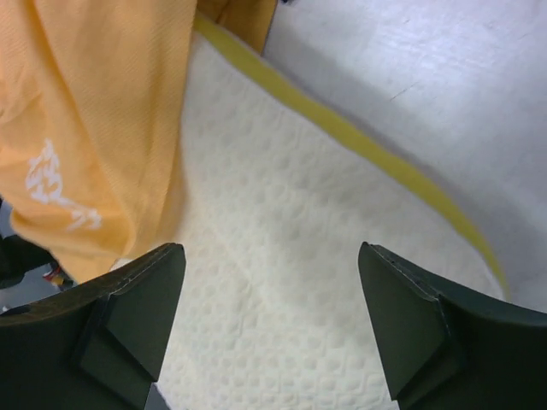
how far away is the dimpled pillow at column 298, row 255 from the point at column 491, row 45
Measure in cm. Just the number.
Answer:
16.7
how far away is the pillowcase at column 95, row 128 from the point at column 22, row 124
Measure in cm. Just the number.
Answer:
10.4
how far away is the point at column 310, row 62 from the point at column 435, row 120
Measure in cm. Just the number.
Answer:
9.8
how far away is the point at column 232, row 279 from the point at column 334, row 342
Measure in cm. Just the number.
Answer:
8.1
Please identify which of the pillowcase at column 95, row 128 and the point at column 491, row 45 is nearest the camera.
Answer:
point at column 491, row 45
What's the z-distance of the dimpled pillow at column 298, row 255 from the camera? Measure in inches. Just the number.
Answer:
8.2
